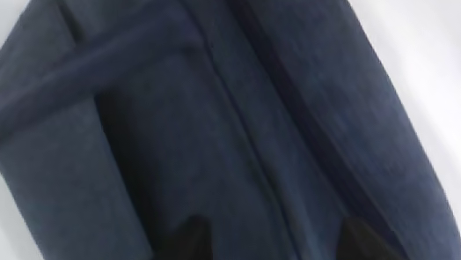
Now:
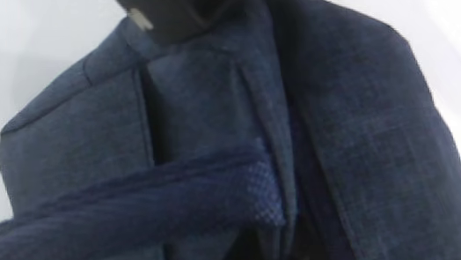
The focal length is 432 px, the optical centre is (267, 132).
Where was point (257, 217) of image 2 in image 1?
moved
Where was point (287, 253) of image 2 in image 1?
on the gripper
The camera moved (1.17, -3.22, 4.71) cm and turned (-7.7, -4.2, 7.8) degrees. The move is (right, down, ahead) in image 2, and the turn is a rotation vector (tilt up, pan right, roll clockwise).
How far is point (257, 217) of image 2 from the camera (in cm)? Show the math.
Match in image 1: it moved, so can't triangulate
Depth ≈ 9.5 cm
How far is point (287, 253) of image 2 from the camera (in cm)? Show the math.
Match in image 1: it moves with the camera, so can't triangulate
Depth ≈ 9.5 cm
